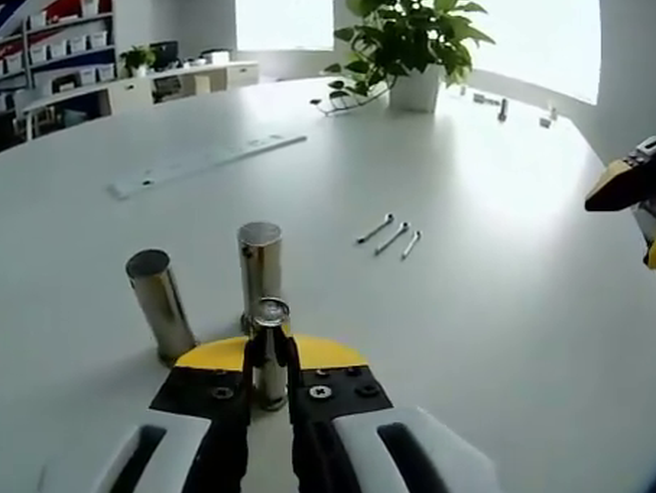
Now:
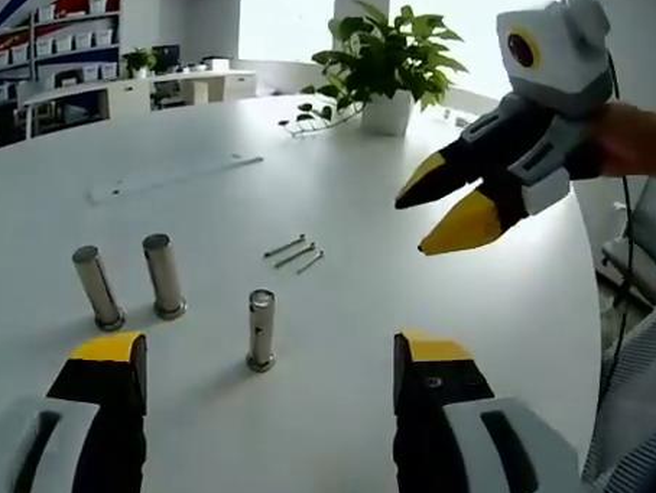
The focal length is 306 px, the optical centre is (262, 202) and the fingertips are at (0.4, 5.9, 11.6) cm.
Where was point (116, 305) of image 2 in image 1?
[190, 331]
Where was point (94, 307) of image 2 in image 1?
[157, 336]
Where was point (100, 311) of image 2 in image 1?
[165, 342]
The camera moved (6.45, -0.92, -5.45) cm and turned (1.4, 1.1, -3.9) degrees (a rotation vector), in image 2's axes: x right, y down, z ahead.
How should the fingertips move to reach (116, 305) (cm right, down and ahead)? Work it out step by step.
Same point in image 1: (190, 331)
Lens distortion: too large to triangulate
Depth by eye ~ 19.8 cm
Right of the camera ~ -10.8 cm
Down from the camera ~ 7.6 cm
Offset = (right, down, depth) - fingertips = (-10.8, 7.6, 19.8) - (0.4, 5.9, 11.6) = (-11.2, 1.7, 8.2) cm
Between the fingers? no
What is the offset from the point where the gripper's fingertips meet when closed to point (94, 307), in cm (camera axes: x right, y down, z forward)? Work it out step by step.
Same point in image 1: (157, 336)
Lens distortion: too large to triangulate
Depth by eye ~ 18.7 cm
Right of the camera ~ -12.1 cm
Down from the camera ~ 7.5 cm
Offset = (right, down, depth) - fingertips = (-12.1, 7.5, 18.7) - (0.4, 5.9, 11.6) = (-12.5, 1.6, 7.1) cm
Between the fingers? no
